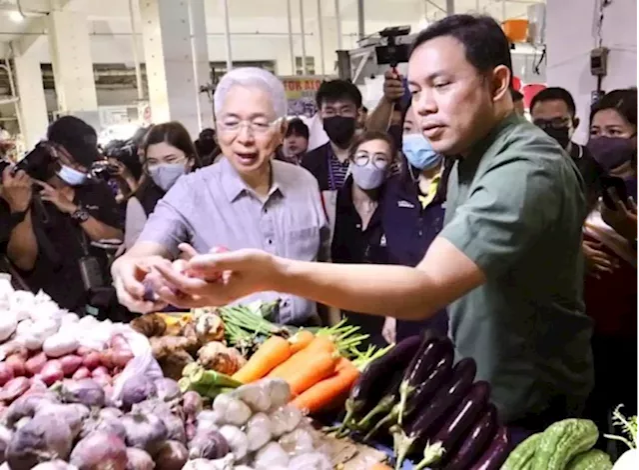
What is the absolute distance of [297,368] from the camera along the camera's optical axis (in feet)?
5.57

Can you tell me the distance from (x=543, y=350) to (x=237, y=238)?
108cm

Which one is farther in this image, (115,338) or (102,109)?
(102,109)

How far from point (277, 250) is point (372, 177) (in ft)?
3.22

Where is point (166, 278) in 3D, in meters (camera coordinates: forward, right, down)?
(1.33, -0.30, 0.08)

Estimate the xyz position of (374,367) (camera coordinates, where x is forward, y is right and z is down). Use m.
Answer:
(1.52, 0.12, 0.30)

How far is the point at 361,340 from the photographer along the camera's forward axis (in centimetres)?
220

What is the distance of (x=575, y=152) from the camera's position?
3.32 meters

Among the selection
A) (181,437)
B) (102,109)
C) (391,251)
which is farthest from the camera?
(102,109)

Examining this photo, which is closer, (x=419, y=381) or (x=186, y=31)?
(x=419, y=381)

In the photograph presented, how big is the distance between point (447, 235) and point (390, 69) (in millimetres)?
2907

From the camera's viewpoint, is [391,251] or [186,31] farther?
[186,31]

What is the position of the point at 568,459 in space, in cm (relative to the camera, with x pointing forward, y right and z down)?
(119, 44, 39)

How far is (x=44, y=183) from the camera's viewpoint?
3367mm

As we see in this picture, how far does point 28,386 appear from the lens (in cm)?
149

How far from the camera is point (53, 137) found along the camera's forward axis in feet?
11.7

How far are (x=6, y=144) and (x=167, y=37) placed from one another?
3206 mm

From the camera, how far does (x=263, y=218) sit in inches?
91.0

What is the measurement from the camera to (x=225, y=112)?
7.30 feet

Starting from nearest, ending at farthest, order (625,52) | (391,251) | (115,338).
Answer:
1. (115,338)
2. (391,251)
3. (625,52)

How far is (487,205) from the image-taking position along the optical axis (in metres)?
1.32

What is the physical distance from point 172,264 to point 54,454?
1.49 feet

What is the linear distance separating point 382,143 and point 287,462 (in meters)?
2.10
